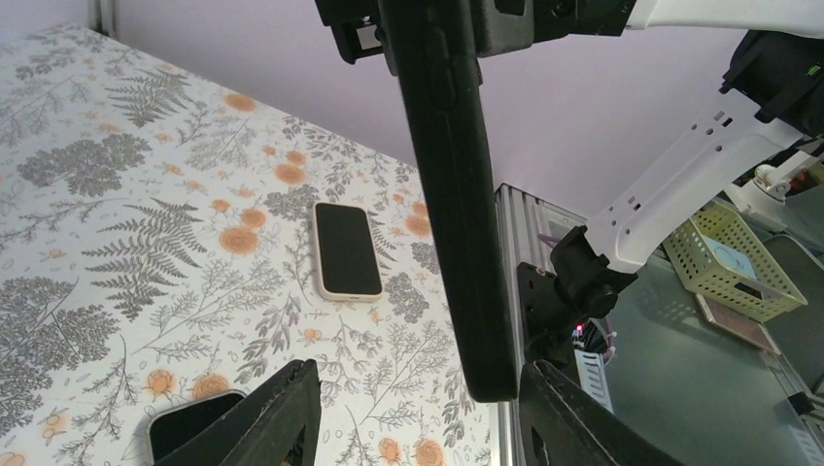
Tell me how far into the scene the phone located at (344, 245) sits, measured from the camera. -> About 51.7 centimeters.
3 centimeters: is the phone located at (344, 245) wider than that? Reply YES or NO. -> YES.
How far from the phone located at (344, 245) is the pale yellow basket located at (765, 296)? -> About 78.1 centimeters.
